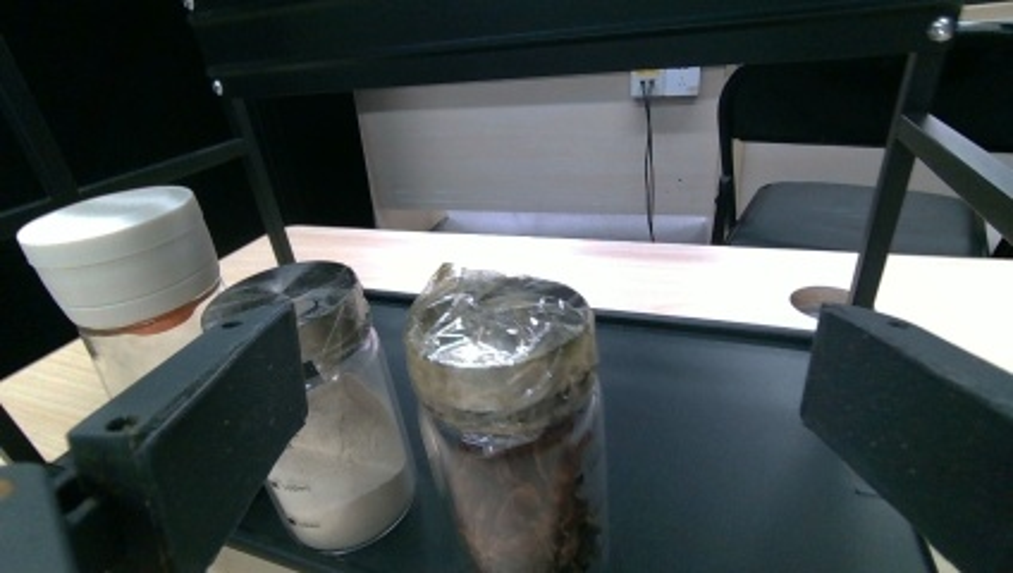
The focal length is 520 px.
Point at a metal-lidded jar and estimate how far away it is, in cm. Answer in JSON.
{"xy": [328, 414], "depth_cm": 22.0}
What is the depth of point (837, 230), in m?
0.971
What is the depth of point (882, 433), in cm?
7.8
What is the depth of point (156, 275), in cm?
19.9
